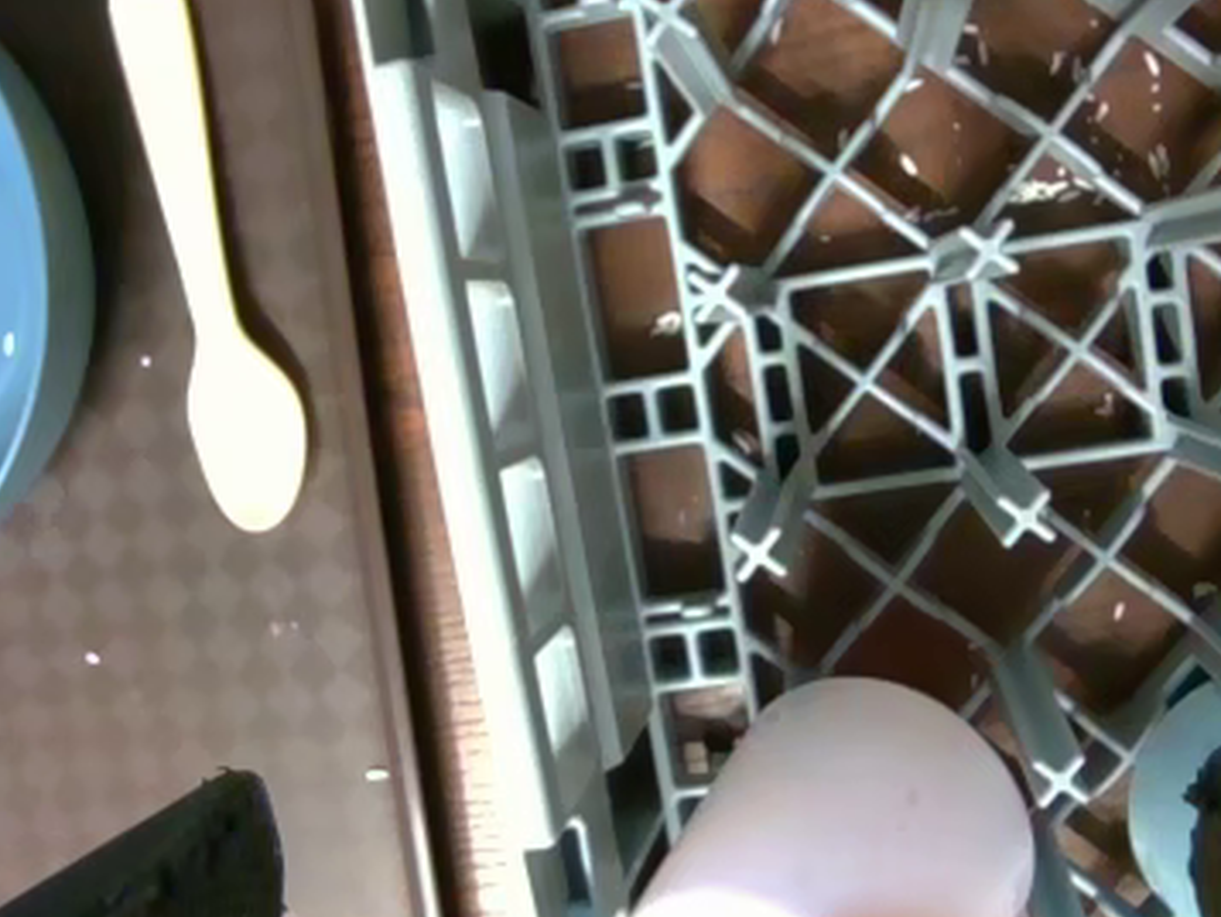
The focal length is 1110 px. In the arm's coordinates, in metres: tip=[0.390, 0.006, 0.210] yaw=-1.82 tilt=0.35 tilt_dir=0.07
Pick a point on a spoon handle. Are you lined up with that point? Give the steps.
Spoon handle: at (152, 11)
Spot straight below the gripper: (801, 543)
Offset right in the image: about -0.185 m
Offset up in the image: about 0.139 m
Image right, in the arm's axes = (cos(yaw), sin(yaw)) = (cos(-1.82), sin(-1.82)) = (-0.247, -0.969)
Image up, in the arm's axes = (-sin(yaw), cos(yaw)) = (0.969, -0.247)
Move = offset right * image right + offset up * image up = -0.185 * (-0.247, -0.969) + 0.139 * (0.969, -0.247) = (0.180, 0.145) m
Goal = tip + move = (0.390, 0.006) + (0.180, 0.145) = (0.570, 0.151) m
Length of the move = sqrt(0.180^2 + 0.145^2) = 0.231 m
Lined up (within 0.02 m)? 0.231 >= 0.02, so no
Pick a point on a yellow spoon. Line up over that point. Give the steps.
Yellow spoon: at (241, 398)
Spot straight below the gripper: (801, 543)
Offset right in the image: about -0.165 m
Offset up in the image: about 0.030 m
Image right, in the arm's axes = (cos(yaw), sin(yaw)) = (cos(-1.82), sin(-1.82)) = (-0.247, -0.969)
Image up, in the arm's axes = (-sin(yaw), cos(yaw)) = (0.969, -0.247)
Move = offset right * image right + offset up * image up = -0.165 * (-0.247, -0.969) + 0.030 * (0.969, -0.247) = (0.070, 0.152) m
Goal = tip + move = (0.390, 0.006) + (0.070, 0.152) = (0.460, 0.158) m
Length of the move = sqrt(0.070^2 + 0.152^2) = 0.167 m
Lined up to begin with (within 0.02 m)? 0.167 >= 0.02, so no
